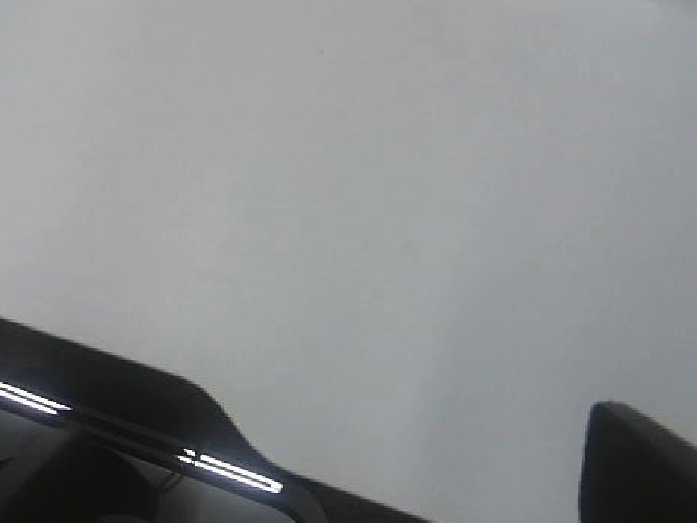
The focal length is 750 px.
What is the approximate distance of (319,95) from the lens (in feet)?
1.152

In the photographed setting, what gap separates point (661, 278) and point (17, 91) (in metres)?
0.309

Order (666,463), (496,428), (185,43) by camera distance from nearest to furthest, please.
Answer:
(666,463) → (496,428) → (185,43)

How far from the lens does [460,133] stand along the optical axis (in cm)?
34.5

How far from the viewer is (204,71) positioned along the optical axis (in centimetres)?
35.6

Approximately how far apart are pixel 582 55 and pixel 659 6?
39 millimetres

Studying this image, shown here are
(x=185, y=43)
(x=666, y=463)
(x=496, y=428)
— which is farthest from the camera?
(x=185, y=43)

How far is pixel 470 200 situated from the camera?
342 mm

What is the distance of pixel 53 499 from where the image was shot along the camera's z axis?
0.101 m

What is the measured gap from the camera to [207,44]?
357mm

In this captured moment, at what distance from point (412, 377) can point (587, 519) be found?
22.1 cm

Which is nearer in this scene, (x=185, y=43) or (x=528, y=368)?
(x=528, y=368)

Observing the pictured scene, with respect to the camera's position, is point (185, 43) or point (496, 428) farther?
point (185, 43)

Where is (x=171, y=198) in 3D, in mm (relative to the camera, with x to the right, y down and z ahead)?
(-83, -29, 352)

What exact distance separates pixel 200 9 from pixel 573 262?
0.682 ft

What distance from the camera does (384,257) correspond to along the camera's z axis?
1.125 feet

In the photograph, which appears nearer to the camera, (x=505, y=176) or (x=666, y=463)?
(x=666, y=463)

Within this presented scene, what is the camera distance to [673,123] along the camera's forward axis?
1.111ft

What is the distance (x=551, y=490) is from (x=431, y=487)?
0.051 meters

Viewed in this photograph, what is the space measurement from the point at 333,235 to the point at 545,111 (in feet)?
0.359

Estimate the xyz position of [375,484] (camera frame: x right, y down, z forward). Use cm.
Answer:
(1.2, 9.9, 33.5)

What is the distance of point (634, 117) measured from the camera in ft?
1.116

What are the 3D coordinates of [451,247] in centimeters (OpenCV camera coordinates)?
(4.6, -0.6, 34.1)
